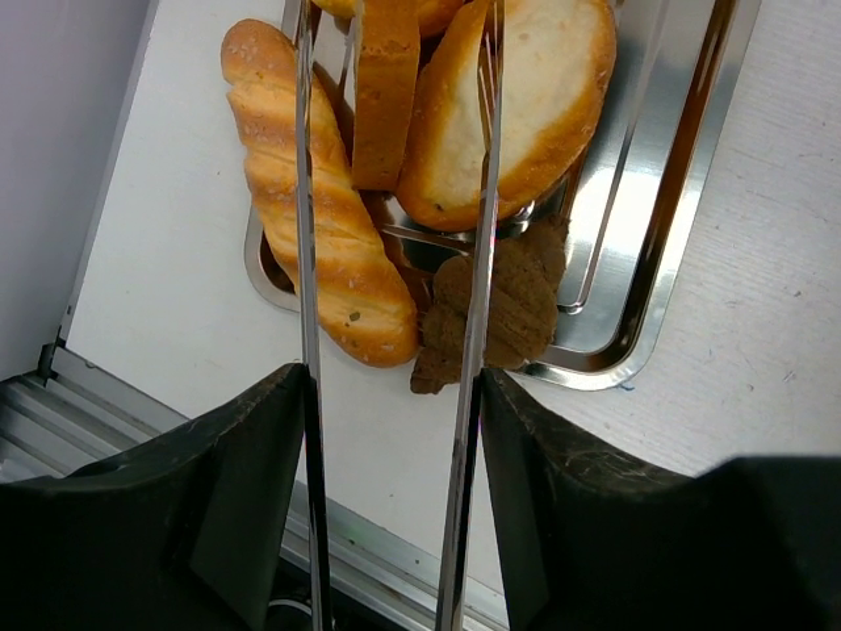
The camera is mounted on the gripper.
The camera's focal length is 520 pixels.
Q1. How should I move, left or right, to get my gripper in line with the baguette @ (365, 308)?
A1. left

